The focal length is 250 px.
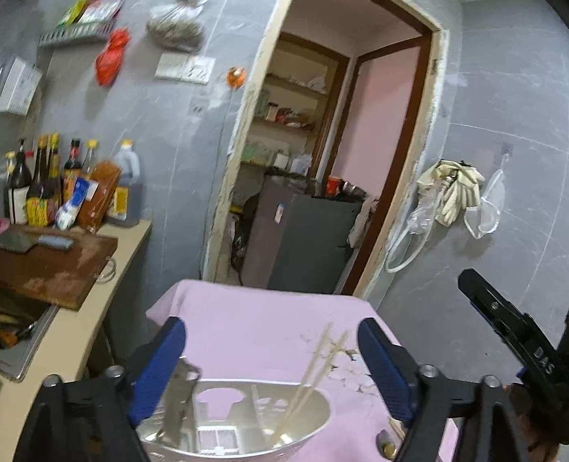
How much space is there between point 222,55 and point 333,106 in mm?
1537

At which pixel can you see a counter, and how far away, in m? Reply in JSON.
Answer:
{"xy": [130, 247], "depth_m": 0.549}

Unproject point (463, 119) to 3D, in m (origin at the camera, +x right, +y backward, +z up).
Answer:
(0.785, -0.805, 0.507)

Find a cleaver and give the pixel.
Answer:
[12,241]

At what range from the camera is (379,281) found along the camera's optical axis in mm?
1105

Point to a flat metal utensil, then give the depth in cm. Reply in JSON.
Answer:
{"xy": [178, 400], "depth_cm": 15.8}

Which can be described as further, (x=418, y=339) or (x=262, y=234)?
(x=262, y=234)

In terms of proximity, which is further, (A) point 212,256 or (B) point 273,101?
(B) point 273,101

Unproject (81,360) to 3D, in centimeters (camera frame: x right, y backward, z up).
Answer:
(-28.5, -22.6, -17.5)

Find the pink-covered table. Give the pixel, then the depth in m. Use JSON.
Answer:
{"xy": [259, 328], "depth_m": 0.441}

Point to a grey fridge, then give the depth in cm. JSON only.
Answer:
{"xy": [308, 239], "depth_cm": 135.8}

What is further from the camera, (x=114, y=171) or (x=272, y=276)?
(x=272, y=276)

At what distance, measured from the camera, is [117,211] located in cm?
60.4

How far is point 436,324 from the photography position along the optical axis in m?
0.816

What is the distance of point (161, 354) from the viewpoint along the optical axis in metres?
0.080

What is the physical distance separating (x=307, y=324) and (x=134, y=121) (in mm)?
746

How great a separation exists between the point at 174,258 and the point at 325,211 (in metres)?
0.821

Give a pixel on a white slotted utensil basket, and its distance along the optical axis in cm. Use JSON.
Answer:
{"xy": [308, 420], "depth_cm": 19.8}

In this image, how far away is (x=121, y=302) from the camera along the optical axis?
79.1cm

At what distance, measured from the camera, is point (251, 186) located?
2081 mm

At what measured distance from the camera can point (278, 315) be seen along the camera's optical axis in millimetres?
493

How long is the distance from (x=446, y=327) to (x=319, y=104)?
6.565 feet

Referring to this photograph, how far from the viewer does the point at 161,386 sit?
2.94 inches
